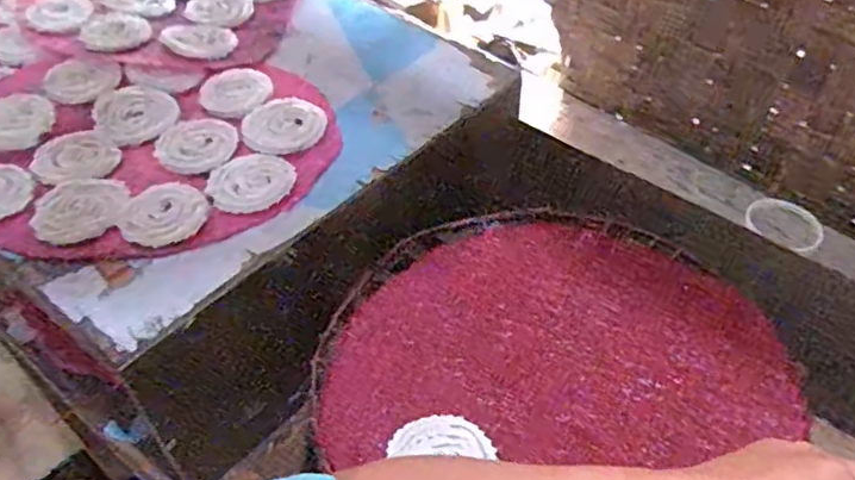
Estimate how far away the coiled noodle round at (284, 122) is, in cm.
68.9
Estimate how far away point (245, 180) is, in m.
0.63
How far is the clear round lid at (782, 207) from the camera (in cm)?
82.5
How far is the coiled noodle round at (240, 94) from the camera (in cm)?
73.0
